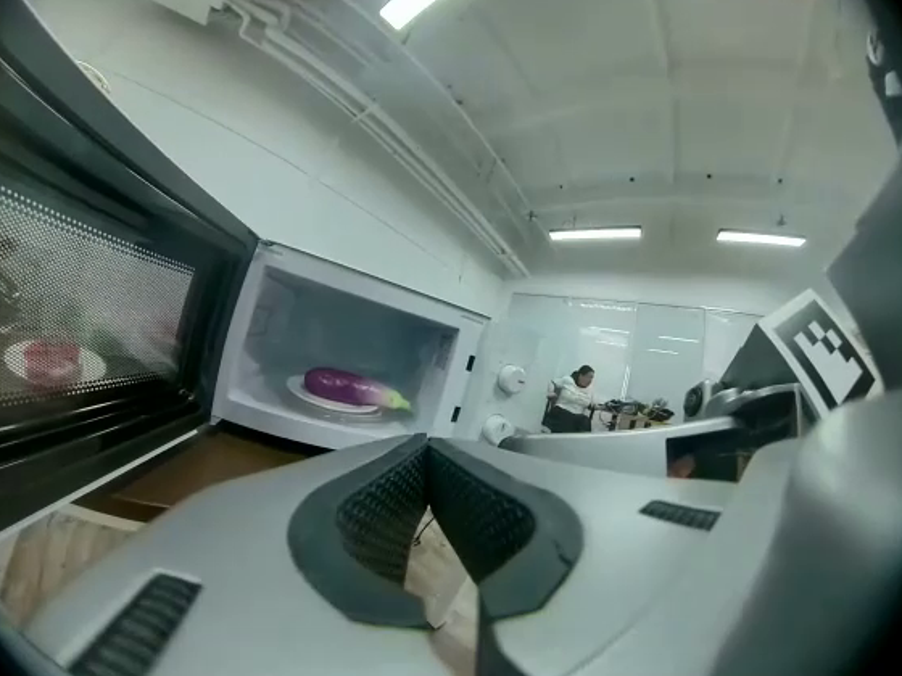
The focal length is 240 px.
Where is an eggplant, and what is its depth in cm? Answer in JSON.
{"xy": [334, 385], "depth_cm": 33.4}
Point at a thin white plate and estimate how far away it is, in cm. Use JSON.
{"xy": [295, 382], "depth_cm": 33.9}
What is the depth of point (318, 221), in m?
2.119
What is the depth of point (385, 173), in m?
2.563
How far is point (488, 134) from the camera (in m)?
2.711
